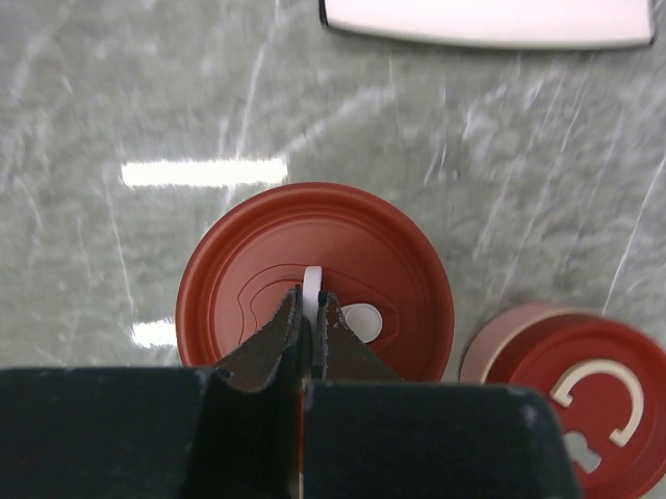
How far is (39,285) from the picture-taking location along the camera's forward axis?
0.866 ft

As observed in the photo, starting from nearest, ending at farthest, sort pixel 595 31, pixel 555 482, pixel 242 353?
pixel 555 482, pixel 242 353, pixel 595 31

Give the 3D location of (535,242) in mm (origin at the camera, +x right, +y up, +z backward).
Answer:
(144, 7, -287)

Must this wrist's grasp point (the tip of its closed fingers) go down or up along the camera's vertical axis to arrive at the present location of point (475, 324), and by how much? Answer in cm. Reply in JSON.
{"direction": "down", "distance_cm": 3.4}

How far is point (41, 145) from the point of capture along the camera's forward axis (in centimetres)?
25.7

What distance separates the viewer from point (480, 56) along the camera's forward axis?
0.274m

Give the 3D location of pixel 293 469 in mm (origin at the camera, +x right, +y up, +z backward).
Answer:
(-7, -40, -74)

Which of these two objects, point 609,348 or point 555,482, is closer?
point 555,482

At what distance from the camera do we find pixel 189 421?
1.34 inches

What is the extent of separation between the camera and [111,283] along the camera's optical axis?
26.7 centimetres

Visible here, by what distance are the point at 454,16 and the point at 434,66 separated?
0.031 m

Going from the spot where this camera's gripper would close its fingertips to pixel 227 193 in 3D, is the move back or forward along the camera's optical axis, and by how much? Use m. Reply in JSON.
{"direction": "forward", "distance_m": 0.119}

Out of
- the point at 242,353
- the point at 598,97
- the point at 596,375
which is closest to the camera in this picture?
the point at 242,353

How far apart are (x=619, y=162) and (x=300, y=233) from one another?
0.842ft

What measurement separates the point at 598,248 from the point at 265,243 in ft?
0.830

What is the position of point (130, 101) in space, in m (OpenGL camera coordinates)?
(-0.129, 0.097, -0.259)

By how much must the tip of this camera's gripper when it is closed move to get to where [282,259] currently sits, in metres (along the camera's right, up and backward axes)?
(-0.014, 0.015, -0.014)

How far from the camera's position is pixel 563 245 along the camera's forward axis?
0.288 meters

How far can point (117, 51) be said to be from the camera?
257mm

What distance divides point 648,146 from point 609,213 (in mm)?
55

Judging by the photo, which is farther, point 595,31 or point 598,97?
point 598,97

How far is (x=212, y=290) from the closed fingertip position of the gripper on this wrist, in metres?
0.044

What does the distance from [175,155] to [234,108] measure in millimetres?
49

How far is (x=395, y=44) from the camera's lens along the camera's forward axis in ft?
0.882

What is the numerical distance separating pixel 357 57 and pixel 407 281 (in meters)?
0.175

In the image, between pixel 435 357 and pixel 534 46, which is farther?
pixel 534 46

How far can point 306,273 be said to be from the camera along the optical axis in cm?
15.1
